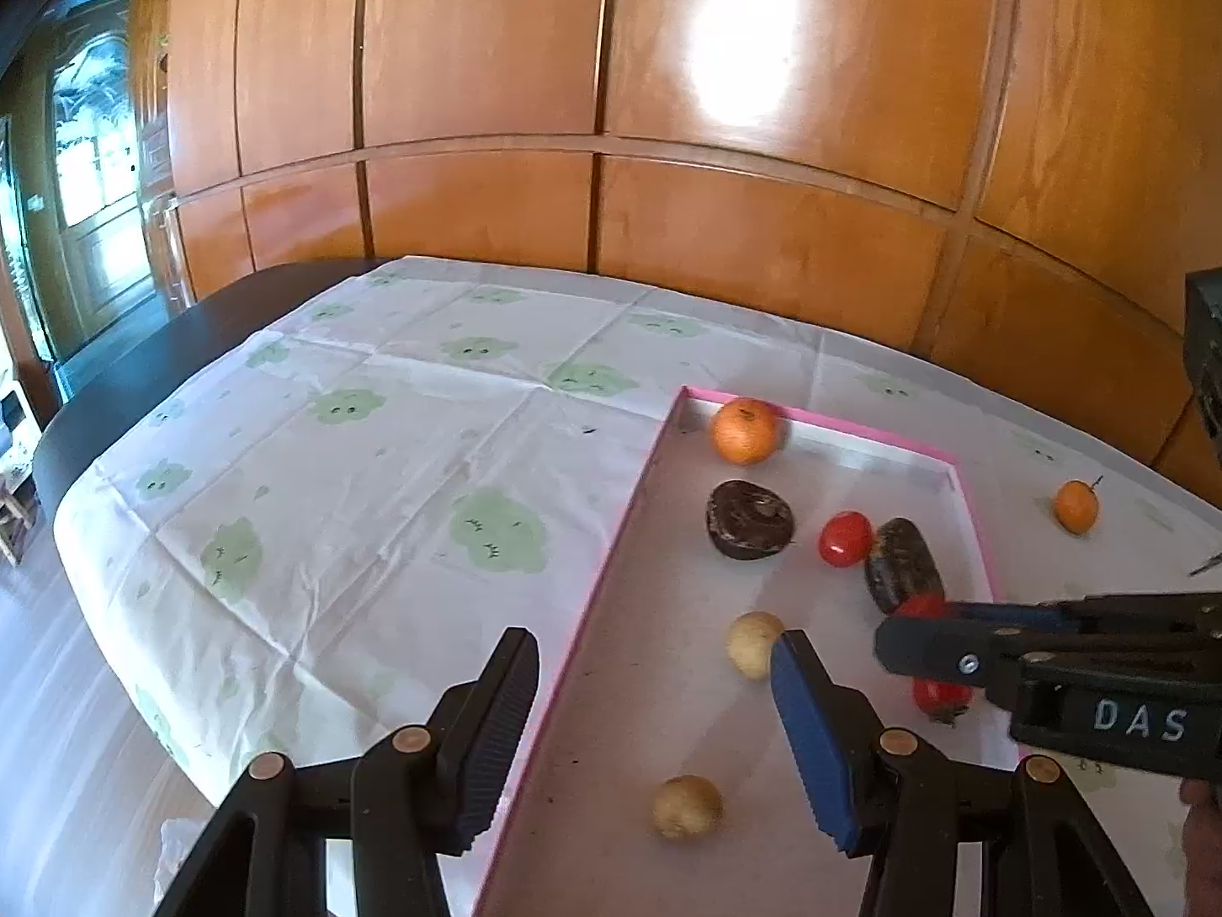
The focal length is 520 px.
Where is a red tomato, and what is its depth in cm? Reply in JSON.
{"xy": [846, 540], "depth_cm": 24.2}
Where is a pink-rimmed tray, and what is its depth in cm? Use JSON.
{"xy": [747, 912], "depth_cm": 13.5}
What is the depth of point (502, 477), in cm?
28.8
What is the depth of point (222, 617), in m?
0.19
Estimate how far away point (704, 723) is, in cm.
18.9
